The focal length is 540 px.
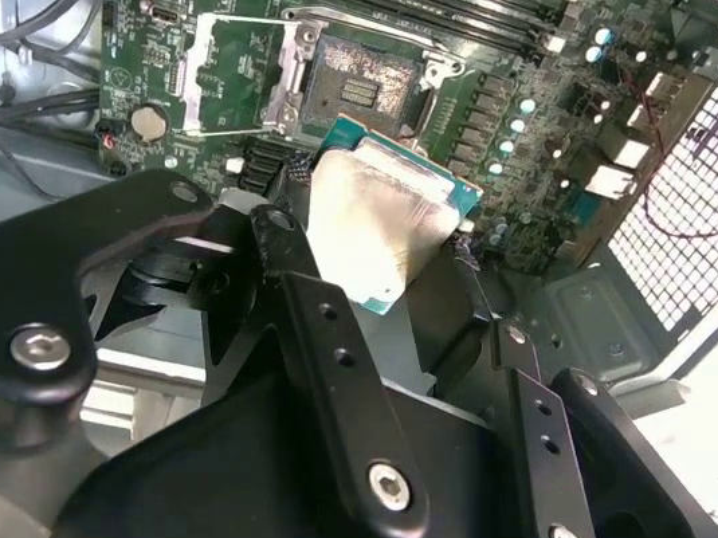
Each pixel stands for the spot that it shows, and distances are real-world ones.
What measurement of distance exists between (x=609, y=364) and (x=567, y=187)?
12.1cm

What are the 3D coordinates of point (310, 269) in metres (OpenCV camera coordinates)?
(-0.009, 0.000, 0.098)

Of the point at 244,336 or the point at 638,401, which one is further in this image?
the point at 638,401

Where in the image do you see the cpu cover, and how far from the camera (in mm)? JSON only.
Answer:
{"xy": [236, 70], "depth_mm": 290}

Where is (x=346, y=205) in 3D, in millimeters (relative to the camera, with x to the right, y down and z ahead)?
(-3, -17, 141)

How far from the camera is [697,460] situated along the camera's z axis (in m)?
0.268

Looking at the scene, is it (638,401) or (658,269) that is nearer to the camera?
(638,401)

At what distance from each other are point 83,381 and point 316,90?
25.9cm

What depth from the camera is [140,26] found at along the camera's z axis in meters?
0.274

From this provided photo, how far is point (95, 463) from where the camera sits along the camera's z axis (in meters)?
0.061

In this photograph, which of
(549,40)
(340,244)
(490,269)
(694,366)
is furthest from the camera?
(490,269)

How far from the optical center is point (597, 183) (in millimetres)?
305

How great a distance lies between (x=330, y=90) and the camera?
294mm

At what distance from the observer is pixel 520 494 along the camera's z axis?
0.244 feet

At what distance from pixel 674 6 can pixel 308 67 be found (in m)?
0.192

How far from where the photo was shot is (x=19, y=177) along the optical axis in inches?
11.65

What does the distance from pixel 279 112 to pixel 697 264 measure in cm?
22.5

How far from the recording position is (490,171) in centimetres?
32.1
